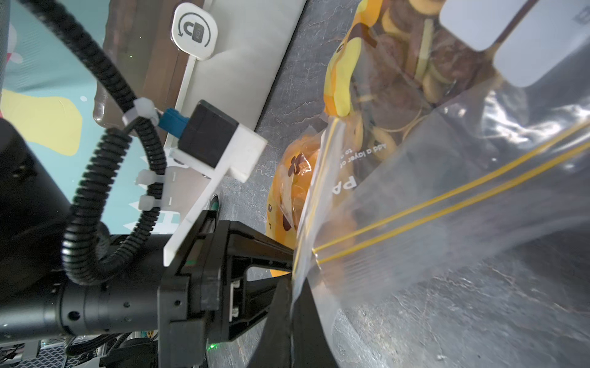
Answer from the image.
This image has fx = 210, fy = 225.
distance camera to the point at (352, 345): 17.3 cm
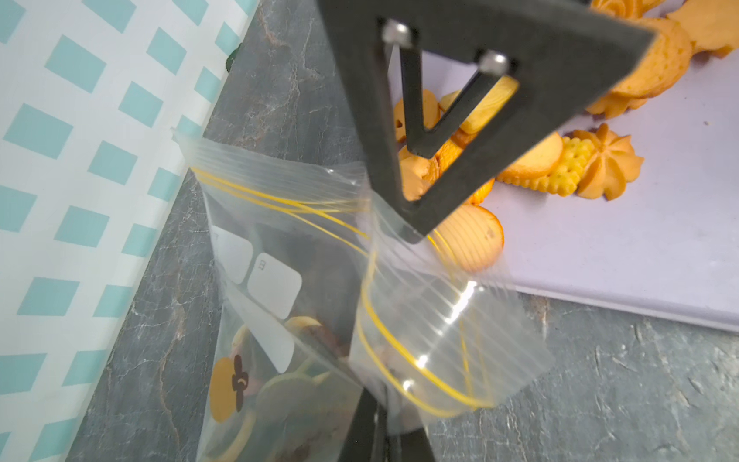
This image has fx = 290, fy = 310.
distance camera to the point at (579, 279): 15.8 cm
